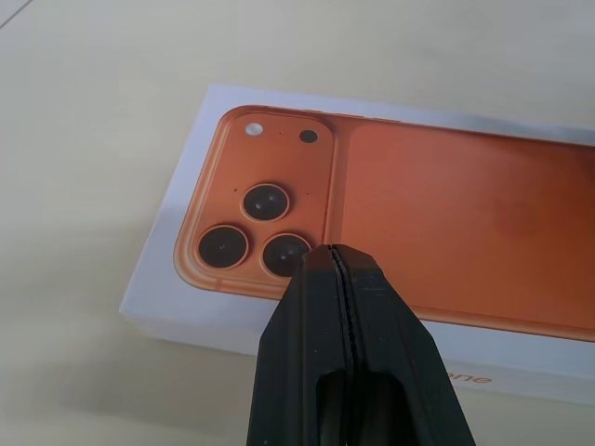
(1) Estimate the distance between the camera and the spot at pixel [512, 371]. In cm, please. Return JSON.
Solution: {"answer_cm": 9.7}
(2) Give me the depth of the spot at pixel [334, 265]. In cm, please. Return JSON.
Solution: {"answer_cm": 8.4}
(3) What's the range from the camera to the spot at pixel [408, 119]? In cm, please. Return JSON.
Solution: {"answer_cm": 14.0}
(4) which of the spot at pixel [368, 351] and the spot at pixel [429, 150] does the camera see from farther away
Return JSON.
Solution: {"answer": "spot at pixel [429, 150]"}
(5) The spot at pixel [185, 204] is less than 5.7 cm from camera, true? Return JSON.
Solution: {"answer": false}
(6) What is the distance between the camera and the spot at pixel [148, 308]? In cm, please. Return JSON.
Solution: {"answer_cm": 10.1}
